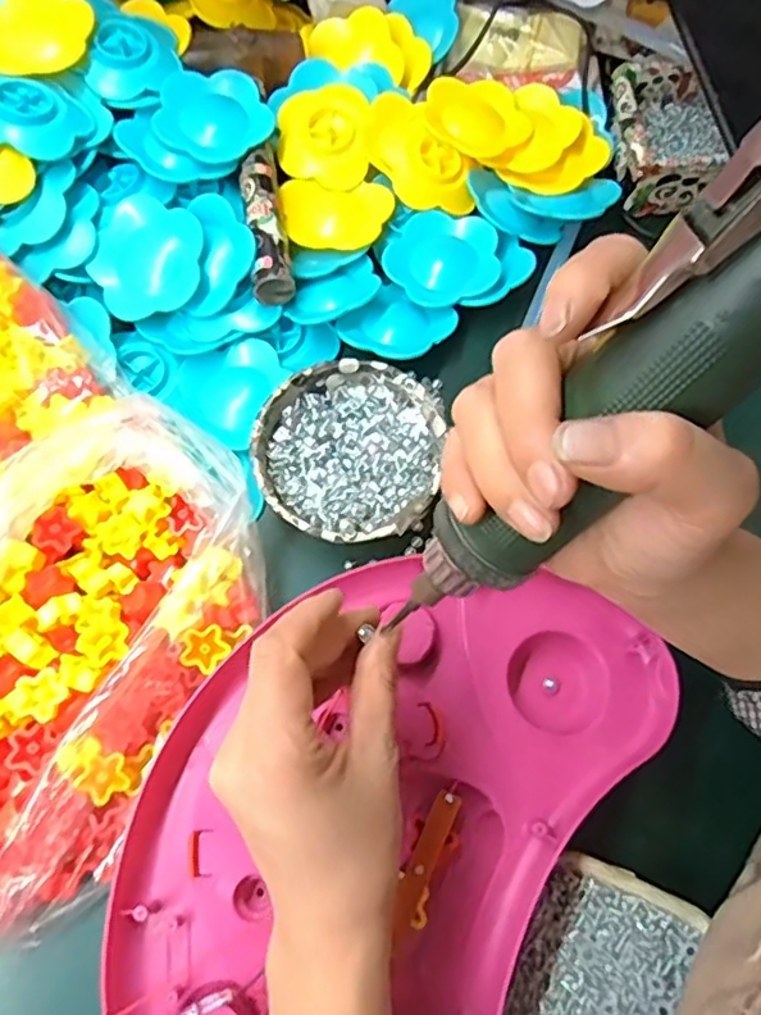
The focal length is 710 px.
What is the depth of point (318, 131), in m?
0.509
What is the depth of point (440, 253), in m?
0.485
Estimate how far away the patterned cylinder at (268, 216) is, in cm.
48.4
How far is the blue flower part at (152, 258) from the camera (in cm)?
46.6
